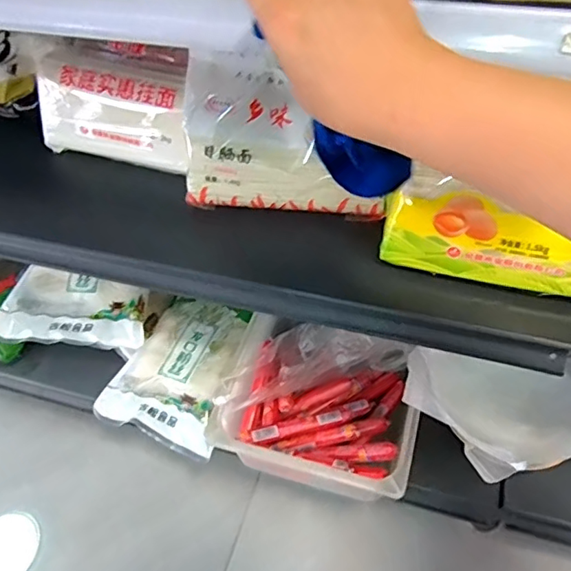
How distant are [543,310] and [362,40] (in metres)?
0.372

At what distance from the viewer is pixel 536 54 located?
0.331 metres

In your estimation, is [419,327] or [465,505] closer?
[419,327]

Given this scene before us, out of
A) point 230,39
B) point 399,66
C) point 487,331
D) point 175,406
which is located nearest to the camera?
point 399,66

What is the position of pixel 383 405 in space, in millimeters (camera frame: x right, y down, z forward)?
(137, 167, 741)

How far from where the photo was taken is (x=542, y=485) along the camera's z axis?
2.239 feet

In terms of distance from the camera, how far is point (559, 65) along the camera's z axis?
329 millimetres

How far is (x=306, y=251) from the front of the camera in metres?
0.643

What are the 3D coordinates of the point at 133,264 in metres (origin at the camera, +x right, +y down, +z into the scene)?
(-0.174, -0.024, 0.611)

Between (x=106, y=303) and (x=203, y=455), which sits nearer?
(x=203, y=455)

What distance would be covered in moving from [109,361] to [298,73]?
0.654m

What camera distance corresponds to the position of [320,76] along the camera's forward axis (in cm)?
28.7

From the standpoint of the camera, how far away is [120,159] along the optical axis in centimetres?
72.4

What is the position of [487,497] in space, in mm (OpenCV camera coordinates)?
(261, 274, 686)

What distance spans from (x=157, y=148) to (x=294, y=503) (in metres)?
0.531

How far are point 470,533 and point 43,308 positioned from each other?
706 millimetres

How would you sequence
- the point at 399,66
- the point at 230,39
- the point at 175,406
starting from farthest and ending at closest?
the point at 175,406 → the point at 230,39 → the point at 399,66

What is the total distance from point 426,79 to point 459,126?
0.031 metres

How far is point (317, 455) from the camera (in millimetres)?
668

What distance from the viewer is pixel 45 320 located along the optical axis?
793 millimetres

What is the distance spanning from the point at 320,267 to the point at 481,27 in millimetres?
337

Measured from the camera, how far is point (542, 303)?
0.538 m
